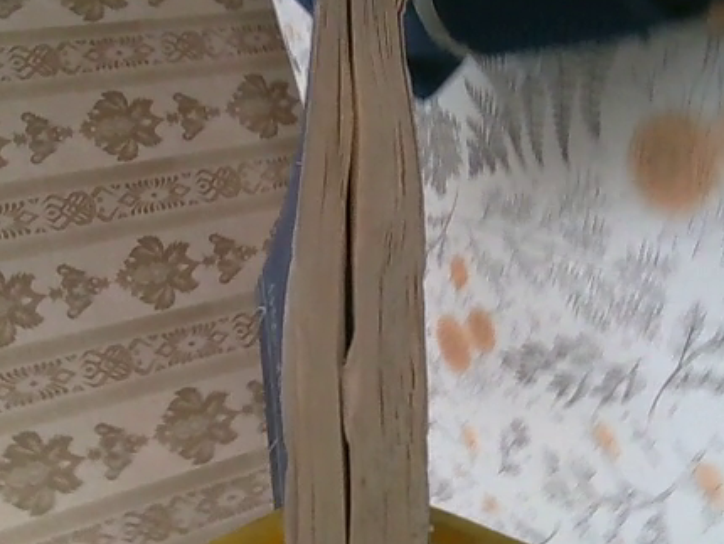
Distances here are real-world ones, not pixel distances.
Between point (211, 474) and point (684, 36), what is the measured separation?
49.3 cm

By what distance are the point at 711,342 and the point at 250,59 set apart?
0.535 m

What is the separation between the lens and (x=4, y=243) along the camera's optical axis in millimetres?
551

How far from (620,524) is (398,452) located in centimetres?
30.9

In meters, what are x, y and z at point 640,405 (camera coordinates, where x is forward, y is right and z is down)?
(0.295, 0.125, 0.060)

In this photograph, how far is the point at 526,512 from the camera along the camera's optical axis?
0.404 meters

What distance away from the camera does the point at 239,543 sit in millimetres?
77

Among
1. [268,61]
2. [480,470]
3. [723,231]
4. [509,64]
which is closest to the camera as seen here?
[723,231]

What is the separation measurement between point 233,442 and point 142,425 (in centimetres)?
8.1

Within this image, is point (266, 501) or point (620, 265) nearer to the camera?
point (620, 265)

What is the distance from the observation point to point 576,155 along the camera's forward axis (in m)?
0.298

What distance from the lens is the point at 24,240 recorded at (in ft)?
1.830

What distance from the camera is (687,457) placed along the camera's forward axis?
276 millimetres

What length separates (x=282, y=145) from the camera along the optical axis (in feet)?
2.156

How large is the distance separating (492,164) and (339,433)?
313 mm

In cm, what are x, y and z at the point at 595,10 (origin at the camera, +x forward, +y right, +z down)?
(20.2, 7.1, -7.9)

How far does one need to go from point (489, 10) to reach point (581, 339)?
16.9 cm

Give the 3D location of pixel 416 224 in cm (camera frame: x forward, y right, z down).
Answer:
(6.8, 0.6, -0.5)

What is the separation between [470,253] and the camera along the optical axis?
0.396m

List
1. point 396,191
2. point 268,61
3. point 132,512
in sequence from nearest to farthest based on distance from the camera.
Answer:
point 396,191 → point 132,512 → point 268,61

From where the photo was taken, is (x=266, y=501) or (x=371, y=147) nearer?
(x=371, y=147)

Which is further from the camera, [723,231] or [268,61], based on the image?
[268,61]

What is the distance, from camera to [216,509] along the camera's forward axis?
1.861ft
